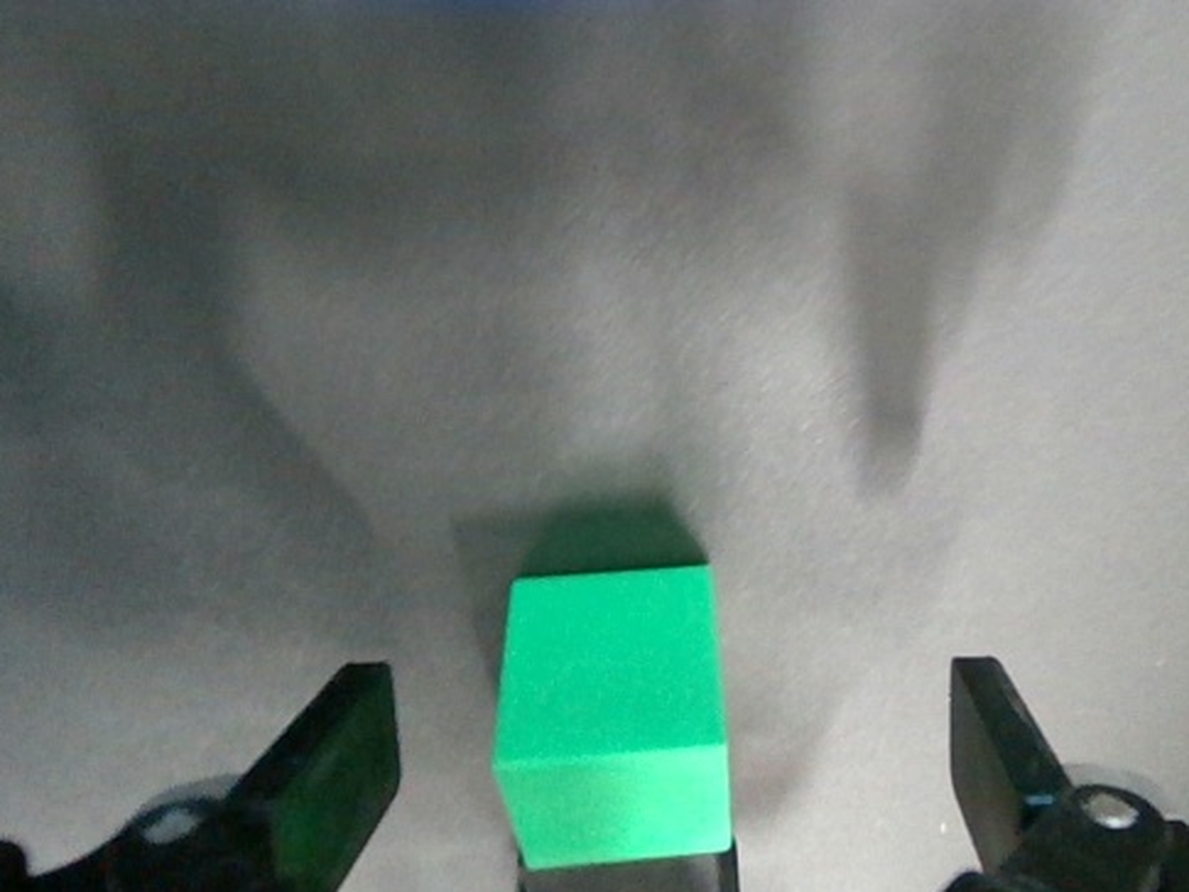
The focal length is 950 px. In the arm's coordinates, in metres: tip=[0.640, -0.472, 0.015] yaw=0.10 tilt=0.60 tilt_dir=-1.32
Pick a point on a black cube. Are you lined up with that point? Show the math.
Black cube: pixel (633, 890)
Going straight down, the gripper lands at: (676, 722)
Offset right in the image ≈ -0.011 m
Offset up in the image ≈ -0.029 m
Image right, in the arm's axes = (cos(yaw), sin(yaw)) = (cos(0.10), sin(0.10)) = (0.995, 0.100)
Image up, in the arm's axes = (-sin(yaw), cos(yaw)) = (-0.100, 0.995)
Move = offset right * image right + offset up * image up = -0.011 * (0.995, 0.100) + (-0.029) * (-0.100, 0.995) = (-0.008, -0.030) m
Target = tip + move = (0.640, -0.472) + (-0.008, -0.030) = (0.632, -0.502) m
Length of the move = sqrt((-0.008)^2 + (-0.030)^2) = 0.031 m
Lined up (within 0.02 m)? 0.031 >= 0.02, so no
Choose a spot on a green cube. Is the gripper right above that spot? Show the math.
Green cube: pixel (611, 706)
Going straight down, the gripper lands at: (676, 722)
Offset right in the image ≈ -0.010 m
Offset up in the image ≈ 0.024 m
Image right, in the arm's axes = (cos(yaw), sin(yaw)) = (cos(0.10), sin(0.10)) = (0.995, 0.100)
Image up, in the arm's axes = (-sin(yaw), cos(yaw)) = (-0.100, 0.995)
Move = offset right * image right + offset up * image up = -0.010 * (0.995, 0.100) + 0.024 * (-0.100, 0.995) = (-0.012, 0.023) m
Target = tip + move = (0.640, -0.472) + (-0.012, 0.023) = (0.628, -0.449) m
Length of the move = sqrt((-0.012)^2 + 0.023^2) = 0.026 m
Lined up (within 0.02 m)? 0.026 >= 0.02, so no
